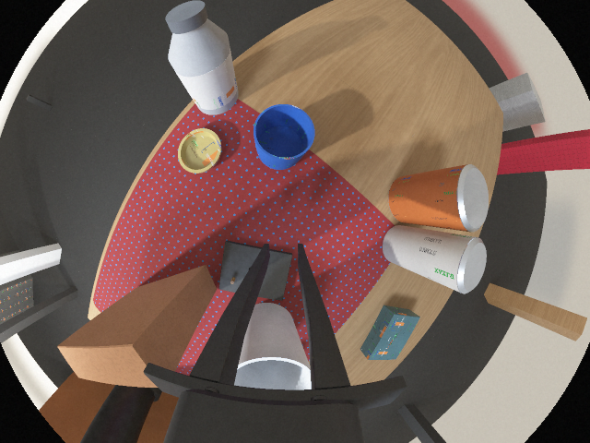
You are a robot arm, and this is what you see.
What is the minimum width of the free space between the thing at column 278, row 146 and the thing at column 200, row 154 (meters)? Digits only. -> 0.039
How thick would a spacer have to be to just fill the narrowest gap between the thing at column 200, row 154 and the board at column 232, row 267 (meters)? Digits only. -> 0.081
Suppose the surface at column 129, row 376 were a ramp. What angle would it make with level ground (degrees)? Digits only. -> 0
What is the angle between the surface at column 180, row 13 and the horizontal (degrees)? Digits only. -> 0
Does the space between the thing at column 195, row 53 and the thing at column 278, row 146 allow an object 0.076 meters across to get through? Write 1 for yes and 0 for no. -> 0
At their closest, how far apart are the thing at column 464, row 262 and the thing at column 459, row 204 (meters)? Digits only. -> 0.004
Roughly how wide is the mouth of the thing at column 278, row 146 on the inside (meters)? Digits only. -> 0.052
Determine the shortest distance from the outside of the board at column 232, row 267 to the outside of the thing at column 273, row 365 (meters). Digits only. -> 0.009
